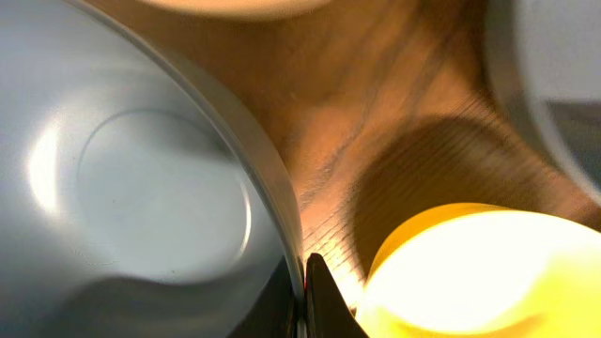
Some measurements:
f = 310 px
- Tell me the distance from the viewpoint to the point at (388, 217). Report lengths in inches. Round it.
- Around 7 in.
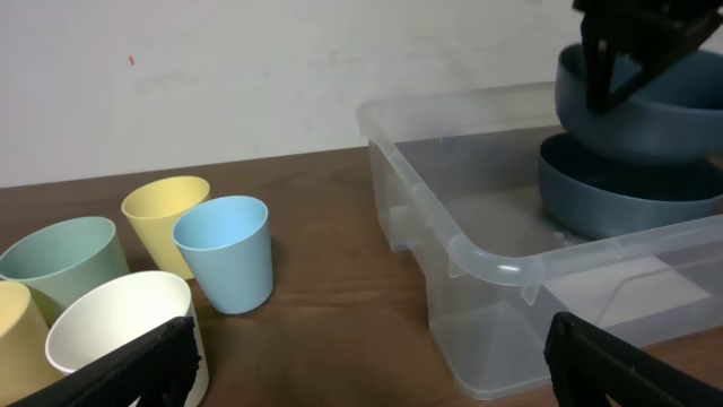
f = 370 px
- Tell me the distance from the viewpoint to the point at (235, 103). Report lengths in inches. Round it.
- Around 22 in.
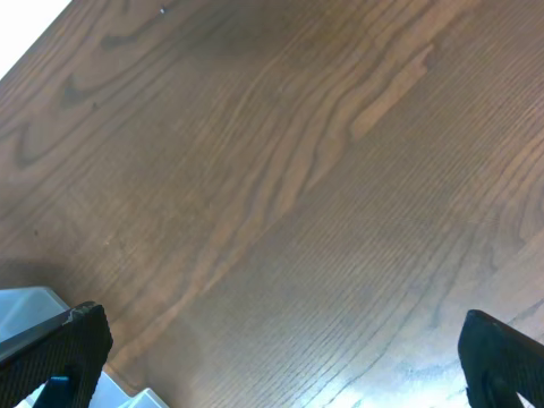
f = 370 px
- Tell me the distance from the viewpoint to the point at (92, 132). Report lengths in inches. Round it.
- Around 16 in.
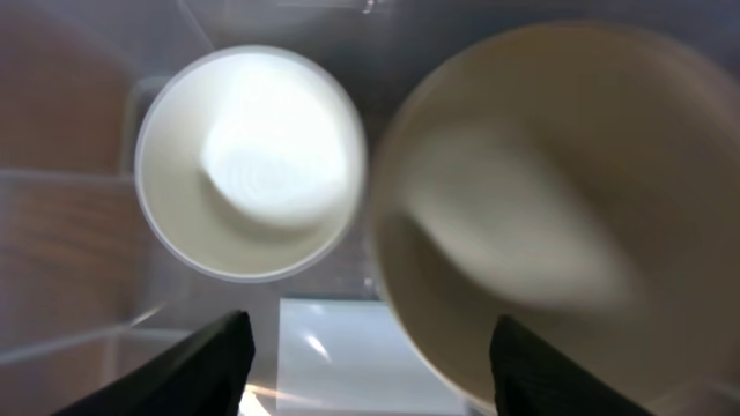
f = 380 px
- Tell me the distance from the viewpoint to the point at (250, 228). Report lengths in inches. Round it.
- Around 9 in.
